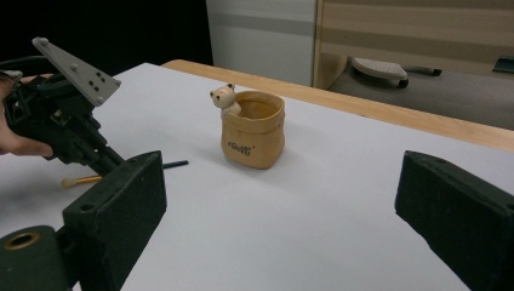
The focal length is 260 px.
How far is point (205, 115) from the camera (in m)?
0.454
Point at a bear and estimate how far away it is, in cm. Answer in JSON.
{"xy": [223, 93], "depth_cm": 29.6}
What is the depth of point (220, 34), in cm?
174.8
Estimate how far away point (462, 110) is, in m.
1.500
